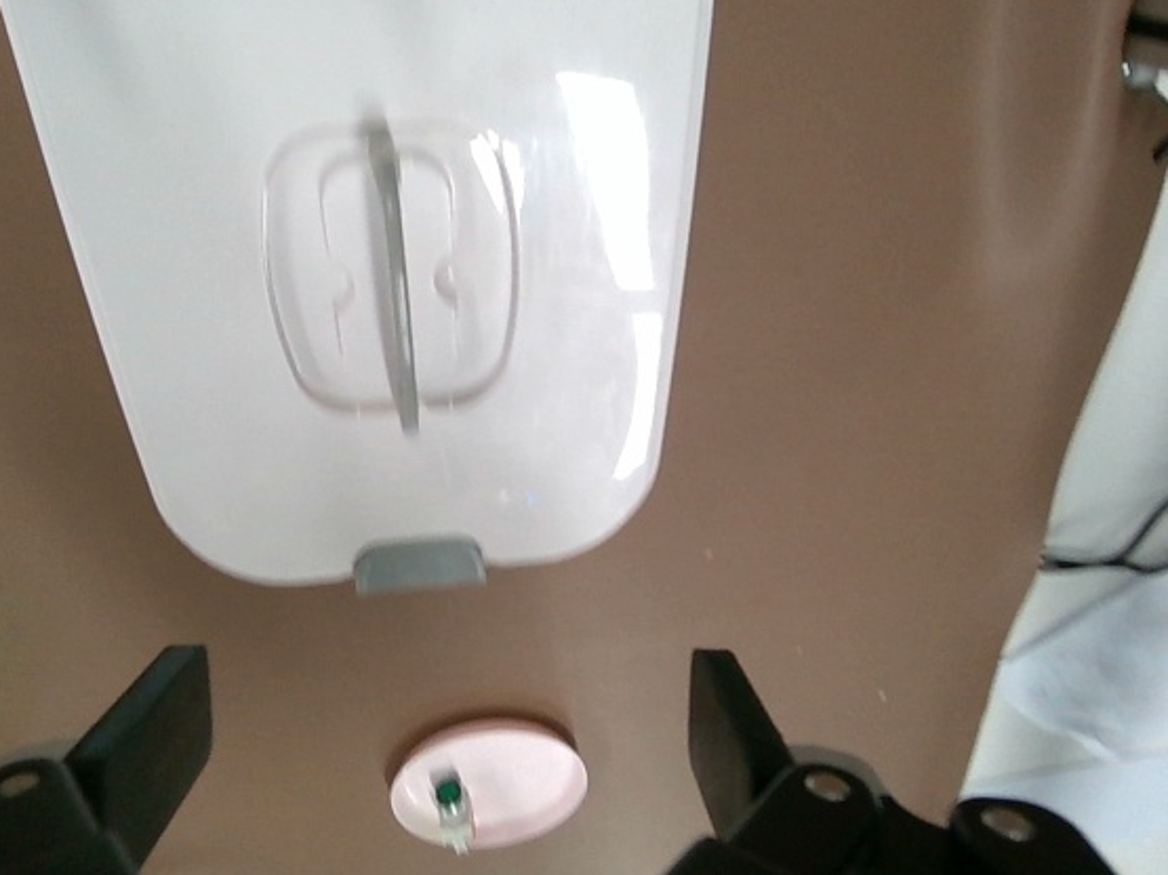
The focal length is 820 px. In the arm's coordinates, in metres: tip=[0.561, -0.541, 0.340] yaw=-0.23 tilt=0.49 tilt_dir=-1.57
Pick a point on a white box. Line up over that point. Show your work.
White box: pixel (137, 188)
Going straight down, the gripper lands at: (413, 289)
Offset right in the picture ≈ -0.095 m
Offset up in the picture ≈ 0.048 m
Picture right, in the arm's axes = (cos(yaw), sin(yaw)) = (cos(-0.23), sin(-0.23)) = (0.974, -0.228)
Picture up, in the arm's axes = (-sin(yaw), cos(yaw)) = (0.228, 0.974)
Move = offset right · picture right + offset up · picture up = -0.095 · (0.974, -0.228) + 0.048 · (0.228, 0.974) = (-0.082, 0.068) m
Target = tip + move = (0.561, -0.541) + (-0.082, 0.068) = (0.479, -0.473) m
Distance to move = √((-0.082)² + 0.068²) = 0.107 m
Lined up before moving (within 0.02 m)? 0.107 ≥ 0.02, so no
